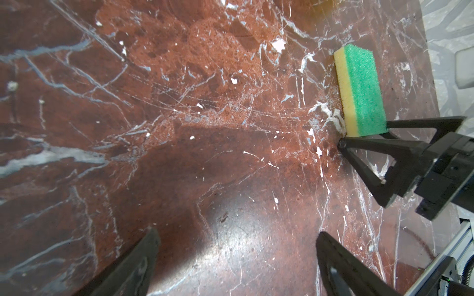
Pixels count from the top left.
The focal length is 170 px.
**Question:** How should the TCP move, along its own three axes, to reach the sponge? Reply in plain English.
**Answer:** To bring the fingertips to the sponge, the gripper must move 16.4 centimetres to the right, 6.5 centimetres up and 17.5 centimetres forward.

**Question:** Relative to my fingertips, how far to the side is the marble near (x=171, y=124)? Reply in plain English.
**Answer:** In the left-right direction, the marble near (x=171, y=124) is displaced from the claw by 4.8 centimetres to the left.

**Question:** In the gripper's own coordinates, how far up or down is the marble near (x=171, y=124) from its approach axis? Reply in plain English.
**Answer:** The up/down move of the end effector in its own frame that lines it up with the marble near (x=171, y=124) is 4.6 centimetres up.

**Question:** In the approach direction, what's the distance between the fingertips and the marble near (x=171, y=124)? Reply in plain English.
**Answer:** Only counting the approach direction, the marble near (x=171, y=124) is forward of the fingertip plane by 5.6 centimetres.

